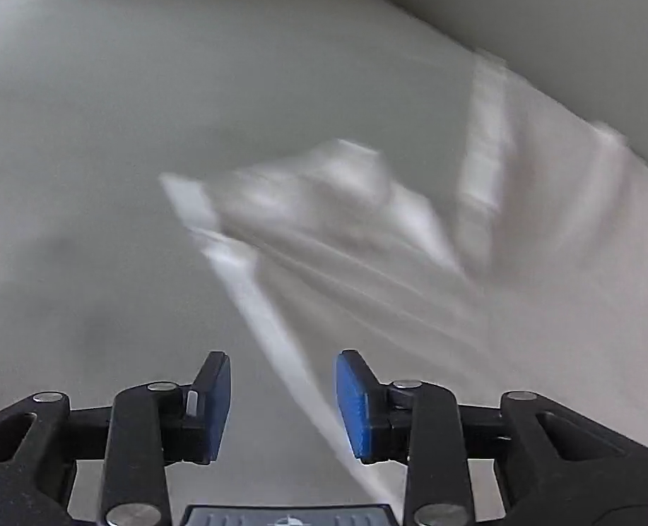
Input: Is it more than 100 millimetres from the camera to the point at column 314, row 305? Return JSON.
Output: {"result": true}
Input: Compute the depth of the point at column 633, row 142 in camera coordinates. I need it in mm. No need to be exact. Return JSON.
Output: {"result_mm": 553}
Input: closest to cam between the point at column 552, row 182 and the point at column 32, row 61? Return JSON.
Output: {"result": "point at column 32, row 61"}
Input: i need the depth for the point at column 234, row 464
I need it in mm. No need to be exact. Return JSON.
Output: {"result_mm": 191}
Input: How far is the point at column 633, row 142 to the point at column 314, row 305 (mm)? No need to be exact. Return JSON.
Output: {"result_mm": 520}
